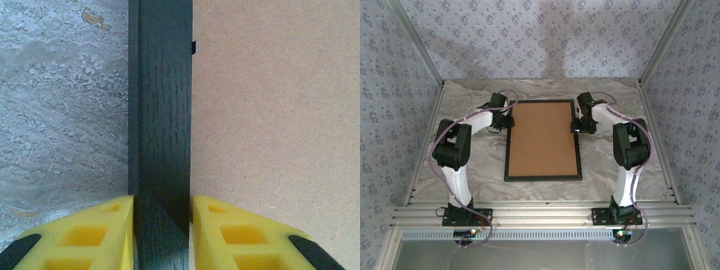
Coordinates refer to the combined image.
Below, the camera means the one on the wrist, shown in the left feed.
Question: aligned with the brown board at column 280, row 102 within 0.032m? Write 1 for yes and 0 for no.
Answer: 0

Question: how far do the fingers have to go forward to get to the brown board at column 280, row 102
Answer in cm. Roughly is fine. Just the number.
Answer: 5

